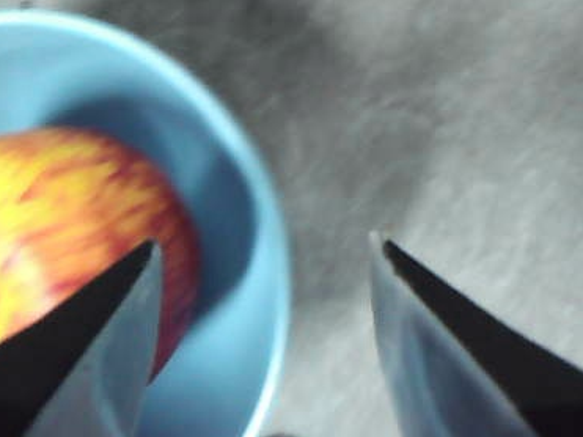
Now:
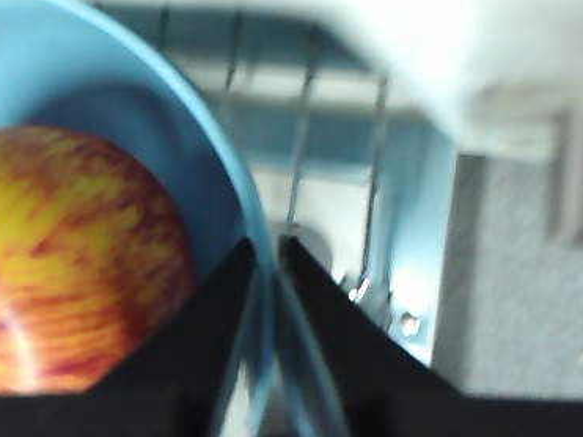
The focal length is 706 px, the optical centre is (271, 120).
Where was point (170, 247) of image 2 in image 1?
moved
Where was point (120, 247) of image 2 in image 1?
moved
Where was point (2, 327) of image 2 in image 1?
moved
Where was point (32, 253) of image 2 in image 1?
moved
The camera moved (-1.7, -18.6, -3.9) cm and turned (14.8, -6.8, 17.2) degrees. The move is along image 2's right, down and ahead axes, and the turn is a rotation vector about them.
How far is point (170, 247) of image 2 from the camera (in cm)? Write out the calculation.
Same point in image 1: it moved, so can't triangulate
Estimated depth: about 13.4 cm
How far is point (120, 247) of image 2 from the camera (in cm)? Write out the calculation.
Same point in image 1: it moved, so can't triangulate
Estimated depth: about 12.3 cm
